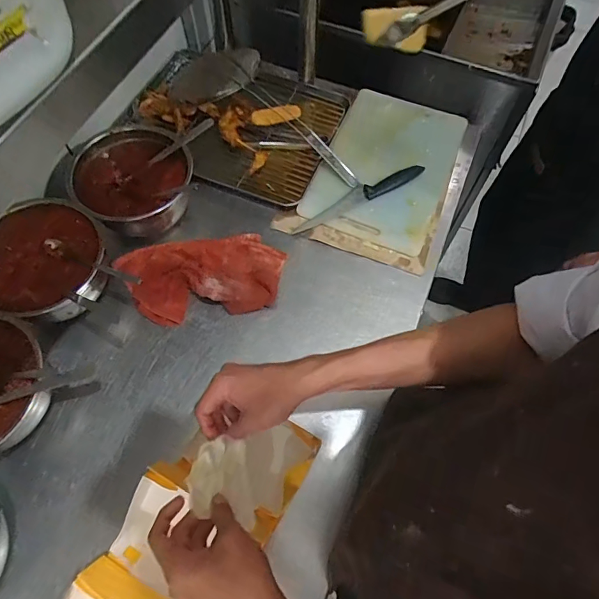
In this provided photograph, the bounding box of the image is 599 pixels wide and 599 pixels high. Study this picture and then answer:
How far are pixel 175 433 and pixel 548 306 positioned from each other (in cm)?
50.0

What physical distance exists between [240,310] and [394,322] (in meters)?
0.246

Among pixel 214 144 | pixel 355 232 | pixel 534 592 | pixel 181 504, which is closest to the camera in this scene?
pixel 534 592

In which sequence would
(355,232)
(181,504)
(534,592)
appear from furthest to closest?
(355,232), (181,504), (534,592)

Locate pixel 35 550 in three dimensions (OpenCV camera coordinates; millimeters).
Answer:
(-344, 326, 572)

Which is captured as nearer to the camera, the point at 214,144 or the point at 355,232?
the point at 355,232

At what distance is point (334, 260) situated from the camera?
29.35 inches

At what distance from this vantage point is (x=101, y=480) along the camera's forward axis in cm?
61.1

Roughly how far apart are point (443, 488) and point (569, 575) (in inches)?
4.22

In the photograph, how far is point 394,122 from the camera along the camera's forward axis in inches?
34.21

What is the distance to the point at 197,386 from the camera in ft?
2.154

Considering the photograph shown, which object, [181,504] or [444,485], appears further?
[181,504]

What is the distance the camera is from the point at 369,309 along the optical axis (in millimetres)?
711

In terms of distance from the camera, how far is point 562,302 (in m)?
0.363

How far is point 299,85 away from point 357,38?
7.30 inches

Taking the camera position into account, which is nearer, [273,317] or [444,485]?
[444,485]

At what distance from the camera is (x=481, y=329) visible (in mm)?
436

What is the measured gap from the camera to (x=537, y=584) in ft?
0.711

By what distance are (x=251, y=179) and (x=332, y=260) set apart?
222 millimetres

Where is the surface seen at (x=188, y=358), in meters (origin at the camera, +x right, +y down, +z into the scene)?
(-0.169, 0.090, 0.672)

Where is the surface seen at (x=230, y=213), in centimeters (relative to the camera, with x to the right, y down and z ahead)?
(-12.4, -15.5, 79.1)

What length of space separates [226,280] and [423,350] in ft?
1.245

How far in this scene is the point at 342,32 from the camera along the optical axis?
96.4 cm
